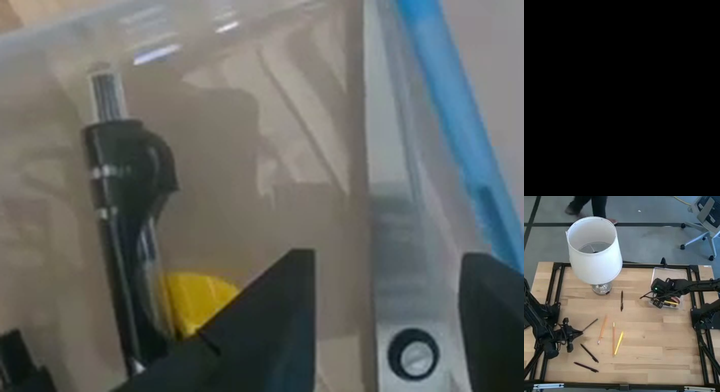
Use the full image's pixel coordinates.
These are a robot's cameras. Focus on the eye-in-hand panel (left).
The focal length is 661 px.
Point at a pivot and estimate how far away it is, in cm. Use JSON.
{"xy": [411, 354], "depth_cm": 14.1}
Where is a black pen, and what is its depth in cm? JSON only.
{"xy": [122, 230], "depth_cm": 12.3}
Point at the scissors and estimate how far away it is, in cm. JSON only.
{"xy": [394, 250], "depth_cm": 14.0}
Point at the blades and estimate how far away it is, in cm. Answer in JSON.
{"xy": [380, 126], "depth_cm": 13.9}
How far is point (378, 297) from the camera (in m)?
0.140
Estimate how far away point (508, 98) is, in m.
0.145
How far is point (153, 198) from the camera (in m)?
0.126
